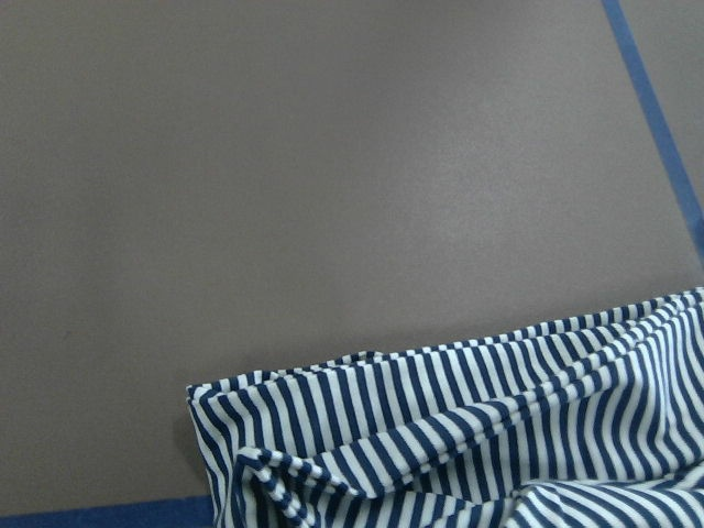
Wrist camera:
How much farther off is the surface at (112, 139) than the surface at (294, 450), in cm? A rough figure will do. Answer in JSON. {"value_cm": 6}
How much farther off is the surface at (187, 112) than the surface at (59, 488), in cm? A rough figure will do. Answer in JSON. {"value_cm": 5}
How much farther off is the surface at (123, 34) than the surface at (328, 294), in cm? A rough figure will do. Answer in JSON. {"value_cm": 4}
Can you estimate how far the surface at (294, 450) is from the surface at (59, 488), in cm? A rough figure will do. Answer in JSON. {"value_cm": 8}
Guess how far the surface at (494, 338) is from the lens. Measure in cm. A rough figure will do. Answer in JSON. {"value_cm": 19}
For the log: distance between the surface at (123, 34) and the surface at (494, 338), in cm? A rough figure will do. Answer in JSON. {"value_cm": 22}
